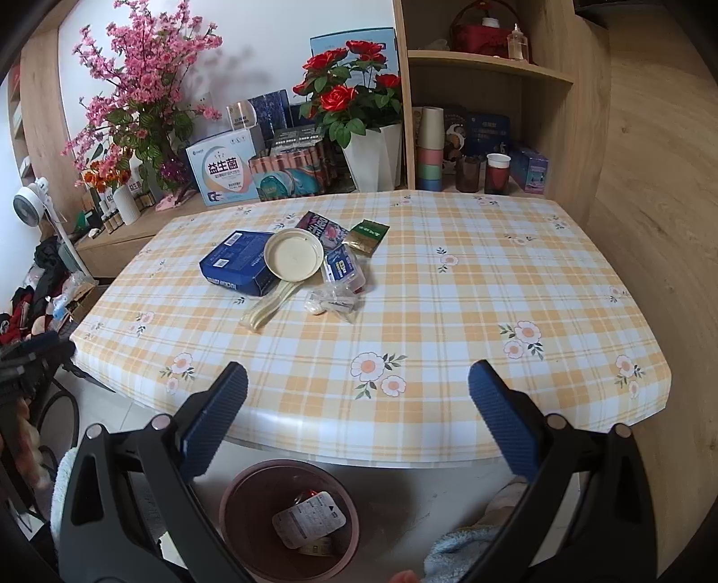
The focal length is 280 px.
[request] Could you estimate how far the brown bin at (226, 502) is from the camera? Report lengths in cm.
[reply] 35.5 centimeters or so.
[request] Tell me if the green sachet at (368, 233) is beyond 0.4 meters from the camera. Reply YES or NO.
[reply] YES
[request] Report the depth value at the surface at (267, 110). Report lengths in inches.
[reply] I'd say 28.4 inches.
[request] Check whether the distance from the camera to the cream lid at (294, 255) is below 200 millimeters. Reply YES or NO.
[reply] NO
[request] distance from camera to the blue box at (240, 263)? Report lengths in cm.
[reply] 43.0 centimeters.
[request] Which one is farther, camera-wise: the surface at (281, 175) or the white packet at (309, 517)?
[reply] The surface at (281, 175) is further.
